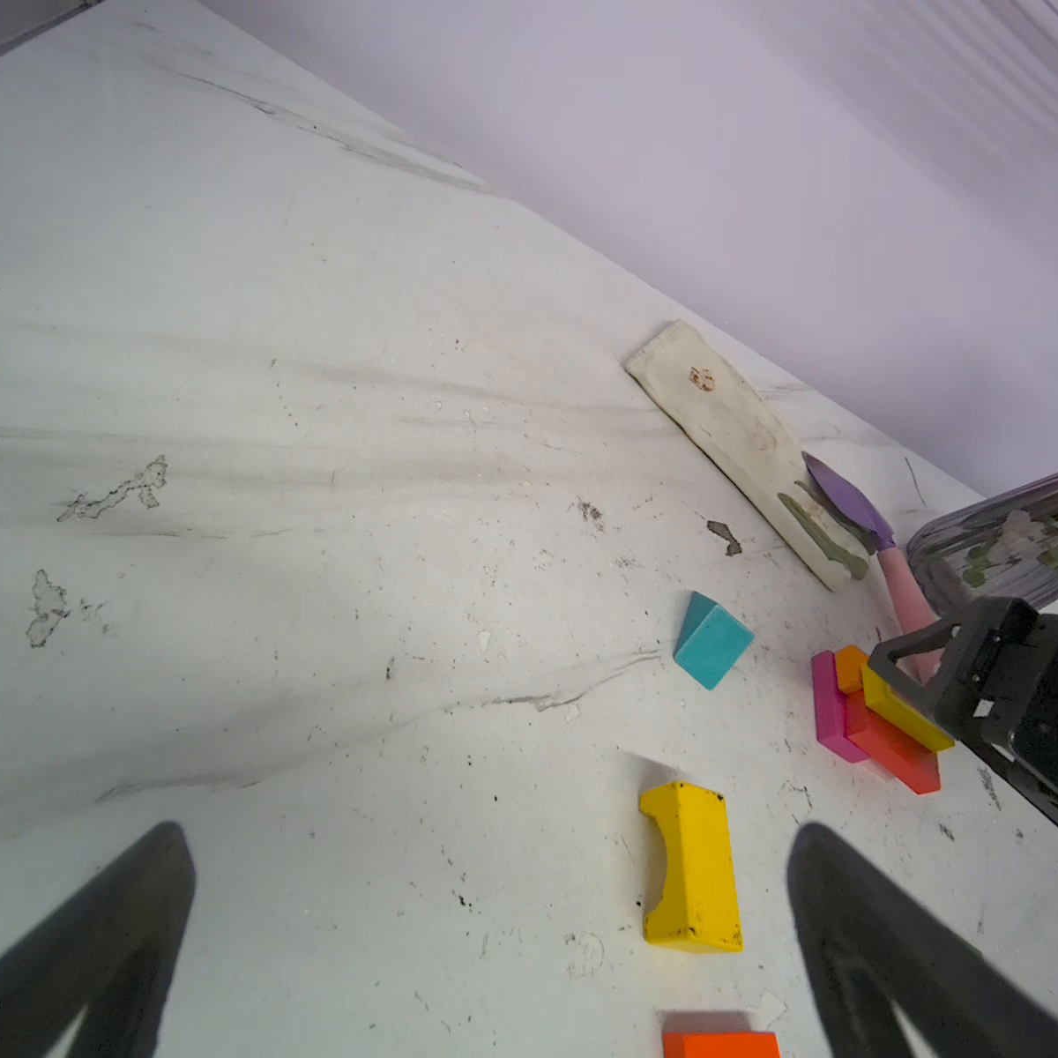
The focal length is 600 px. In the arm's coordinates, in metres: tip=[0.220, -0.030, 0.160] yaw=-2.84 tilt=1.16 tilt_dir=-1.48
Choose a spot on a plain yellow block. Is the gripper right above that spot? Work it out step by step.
Plain yellow block: at (696, 916)
Where the gripper would land: (292, 943)
Offset right in the image ≈ 0.153 m
Offset up in the image ≈ 0.009 m
Image right, in the arm's axes = (cos(yaw), sin(yaw)) = (cos(-2.84), sin(-2.84)) = (-0.955, -0.297)
Image up, in the arm's axes = (-sin(yaw), cos(yaw)) = (0.297, -0.955)
Move = offset right × image right + offset up × image up = 0.153 × (-0.955, -0.297) + 0.009 × (0.297, -0.955) = (-0.143, -0.054) m
Target = tip + move = (0.220, -0.030) + (-0.143, -0.054) = (0.077, -0.084) m
Distance to move = √((-0.143)² + (-0.054)²) = 0.153 m
Lined up (within 0.02 m)? 0.153 ≥ 0.02, so no
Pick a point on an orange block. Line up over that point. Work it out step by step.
Orange block: at (896, 751)
Where the gripper would land: (292, 943)
Offset right in the image ≈ 0.334 m
Offset up in the image ≈ 0.095 m
Image right, in the arm's axes = (cos(yaw), sin(yaw)) = (cos(-2.84), sin(-2.84)) = (-0.955, -0.297)
Image up, in the arm's axes = (-sin(yaw), cos(yaw)) = (0.297, -0.955)
Move = offset right × image right + offset up × image up = 0.334 × (-0.955, -0.297) + 0.095 × (0.297, -0.955) = (-0.291, -0.190) m
Target = tip + move = (0.220, -0.030) + (-0.291, -0.190) = (-0.071, -0.220) m
Distance to move = √((-0.291)² + (-0.190)²) = 0.348 m
Already lined up (within 0.02 m)? 0.348 ≥ 0.02, so no
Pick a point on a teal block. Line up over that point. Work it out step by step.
Teal block: at (714, 641)
Where the gripper would land: (292, 943)
Offset right in the image ≈ 0.209 m
Offset up in the image ≈ 0.140 m
Image right, in the arm's axes = (cos(yaw), sin(yaw)) = (cos(-2.84), sin(-2.84)) = (-0.955, -0.297)
Image up, in the arm's axes = (-sin(yaw), cos(yaw)) = (0.297, -0.955)
Move = offset right × image right + offset up × image up = 0.209 × (-0.955, -0.297) + 0.140 × (0.297, -0.955) = (-0.158, -0.196) m
Target = tip + move = (0.220, -0.030) + (-0.158, -0.196) = (0.062, -0.226) m
Distance to move = √((-0.158)² + (-0.196)²) = 0.252 m
Already lined up (within 0.02 m)? 0.252 ≥ 0.02, so no
